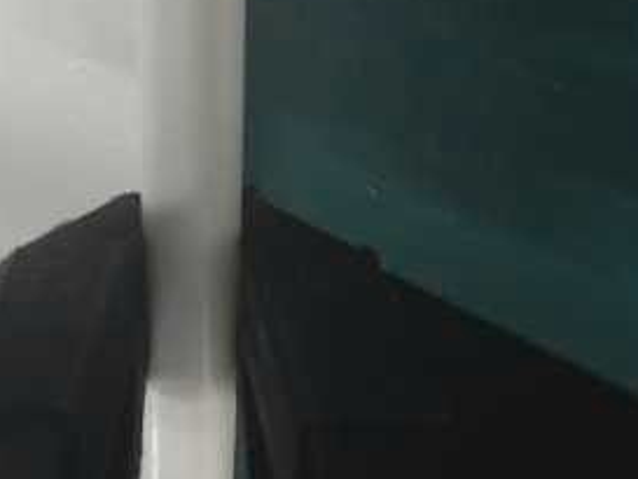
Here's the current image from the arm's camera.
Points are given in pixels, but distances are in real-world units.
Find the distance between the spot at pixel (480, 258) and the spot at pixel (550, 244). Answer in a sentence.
I'd say 0.009 meters.
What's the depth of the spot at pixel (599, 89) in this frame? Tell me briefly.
0.150 meters from the camera.
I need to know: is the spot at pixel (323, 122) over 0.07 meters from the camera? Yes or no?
yes
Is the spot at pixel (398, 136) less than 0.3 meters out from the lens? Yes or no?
yes
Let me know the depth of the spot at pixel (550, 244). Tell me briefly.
Roughly 0.162 meters.
